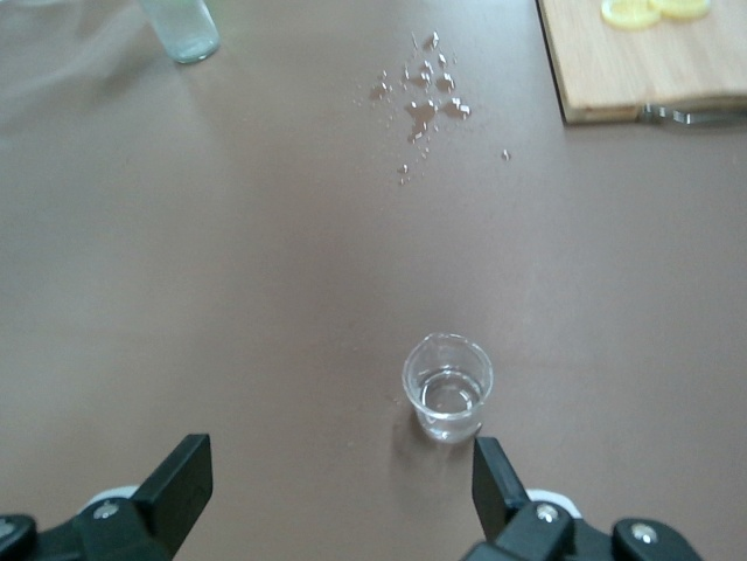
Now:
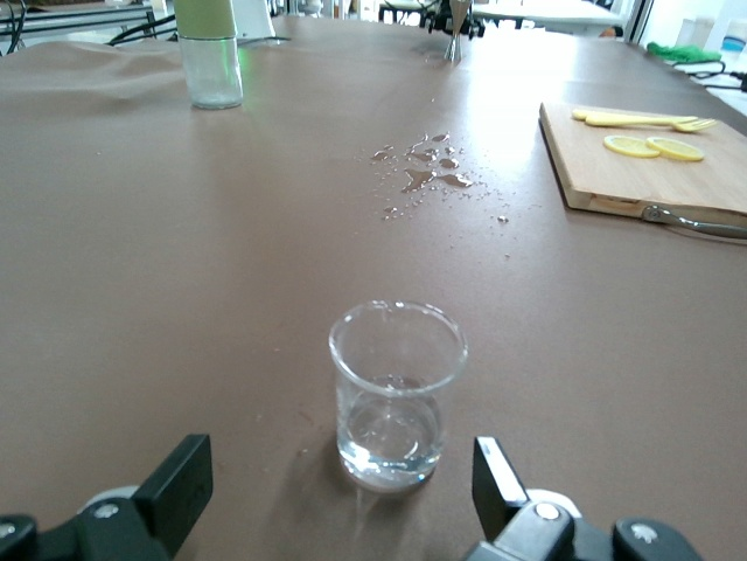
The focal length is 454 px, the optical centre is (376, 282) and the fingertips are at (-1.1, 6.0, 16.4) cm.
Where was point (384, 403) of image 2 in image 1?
[443, 380]
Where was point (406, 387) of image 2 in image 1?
[456, 371]
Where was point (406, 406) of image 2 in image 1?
[458, 380]
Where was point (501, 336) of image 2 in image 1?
[515, 294]
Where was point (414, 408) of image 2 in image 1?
[463, 381]
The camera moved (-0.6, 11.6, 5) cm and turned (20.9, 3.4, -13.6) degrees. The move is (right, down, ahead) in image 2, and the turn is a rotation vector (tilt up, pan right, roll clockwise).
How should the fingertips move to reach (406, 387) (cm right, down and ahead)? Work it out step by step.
In image 1: (456, 371)
Lens distortion: small
Without the rotation = (456, 371) rotated by (-20.9, -3.4, 13.6) degrees = (391, 579)
Shift in y = 579 − 387 = 192 px
Pixels from centre = 579 − 282 = 297 px
Depth = (focal length × move down − pixels from centre × move ahead) / shift = (454 × 11.6 − 297 × 5) / 192 = (5266.4 − 1485) / 192 = 3781.4 / 192 = 19.7 cm
Right of the camera = (x − centre x) × depth / focal length = (406 − 376) × 19.7 / 454 = 1.3 cm
Down from the camera = (y − centre y) × depth / focal length = (387 − 282) × 19.7 / 454 = 4.6 cm
From the fingertips = (right, down, depth) − fingertips = (1.3, 4.6, 19.7) − (-1.1, 6.0, 16.4) = (2.4, -1.4, 3.3) cm
If I closed now, would that point be between the fingertips? no
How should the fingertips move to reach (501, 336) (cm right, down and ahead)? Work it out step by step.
In image 1: (515, 294)
Lens distortion: small
Without the rotation = (515, 294) rotated by (-20.9, -3.4, 13.6) degrees = (470, 499)
Shift in y = 499 − 336 = 163 px
Pixels from centre = 499 − 282 = 217 px
Depth = (focal length × move down − pixels from centre × move ahead) / shift = (454 × 11.6 − 217 × 5) / 163 = (5266.4 − 1085) / 163 = 4181.4 / 163 = 25.7 cm
Right of the camera = (x − centre x) × depth / focal length = (501 − 376) × 25.7 / 454 = 7.1 cm
Down from the camera = (y − centre y) × depth / focal length = (336 − 282) × 25.7 / 454 = 3.1 cm
From the fingertips = (right, down, depth) − fingertips = (7.1, 3.1, 25.7) − (-1.1, 6.0, 16.4) = (8.2, -2.9, 9.3) cm
If I closed now, would that point be between the fingertips? no
